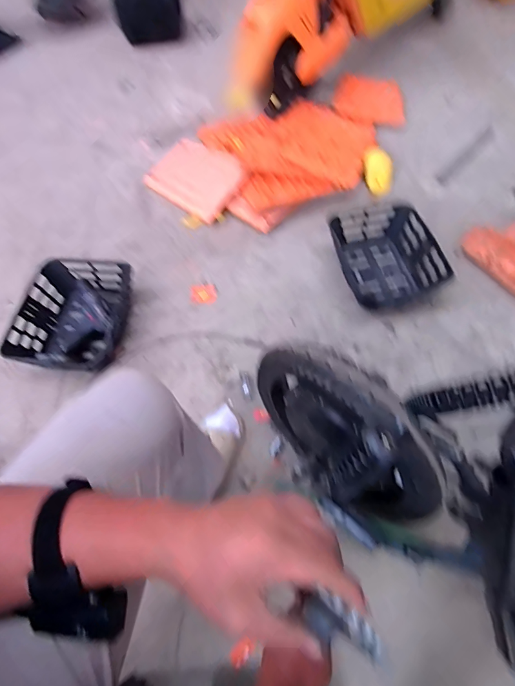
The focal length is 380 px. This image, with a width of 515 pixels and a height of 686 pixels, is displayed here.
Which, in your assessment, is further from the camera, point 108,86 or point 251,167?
point 108,86

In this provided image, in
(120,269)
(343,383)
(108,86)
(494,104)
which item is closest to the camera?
(343,383)

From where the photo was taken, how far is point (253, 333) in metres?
1.026

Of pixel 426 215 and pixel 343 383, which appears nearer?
pixel 343 383

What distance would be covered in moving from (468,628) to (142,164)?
4.875 ft

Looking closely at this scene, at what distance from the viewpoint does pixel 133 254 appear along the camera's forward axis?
1121 mm

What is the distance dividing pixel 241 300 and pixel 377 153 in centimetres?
71.0

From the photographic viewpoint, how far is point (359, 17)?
1.350 meters

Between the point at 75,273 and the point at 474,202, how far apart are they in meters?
1.216

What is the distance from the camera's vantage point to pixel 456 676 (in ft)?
2.104

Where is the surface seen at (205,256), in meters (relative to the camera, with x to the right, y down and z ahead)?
(-0.152, -0.254, 1.104)

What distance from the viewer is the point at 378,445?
384mm

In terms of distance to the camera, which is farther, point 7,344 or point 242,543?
point 7,344

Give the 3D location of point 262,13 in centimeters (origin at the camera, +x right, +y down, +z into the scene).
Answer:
(1.7, -100.1, 114.5)

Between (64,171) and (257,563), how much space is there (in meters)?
1.391

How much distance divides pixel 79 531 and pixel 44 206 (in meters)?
1.226

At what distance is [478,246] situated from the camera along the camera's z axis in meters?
1.084

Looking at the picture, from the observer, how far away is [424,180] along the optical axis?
1.246 metres

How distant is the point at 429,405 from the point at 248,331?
550 millimetres

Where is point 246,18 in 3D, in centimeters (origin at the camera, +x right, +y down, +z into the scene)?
(-3.2, -98.6, 114.4)

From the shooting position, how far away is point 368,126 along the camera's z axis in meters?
1.361

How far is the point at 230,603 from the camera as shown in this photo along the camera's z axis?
254mm

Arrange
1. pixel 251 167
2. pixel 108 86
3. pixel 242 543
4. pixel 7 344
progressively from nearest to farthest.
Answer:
pixel 242 543 → pixel 7 344 → pixel 251 167 → pixel 108 86
